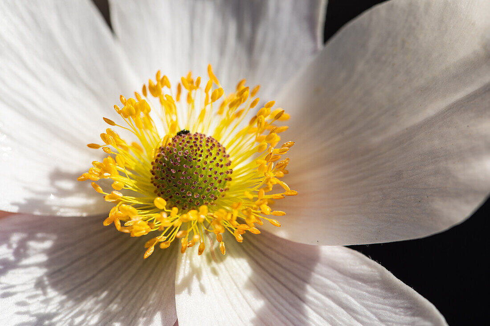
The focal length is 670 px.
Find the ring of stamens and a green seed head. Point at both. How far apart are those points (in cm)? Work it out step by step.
Ring of stamens: pixel (171, 147), depth: about 6.4 cm
Green seed head: pixel (191, 171), depth: about 6.3 cm
Gap across the image: about 0.3 cm
Depth gap = 6.4 - 6.3 = 0.1 cm
Distance = sqrt(gap across the image^2 + depth gap^2) = sqrt(0.3^2 + 0.1^2) = 0.3 cm
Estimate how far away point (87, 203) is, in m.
0.06
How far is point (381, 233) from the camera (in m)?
0.06
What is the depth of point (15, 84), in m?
0.06
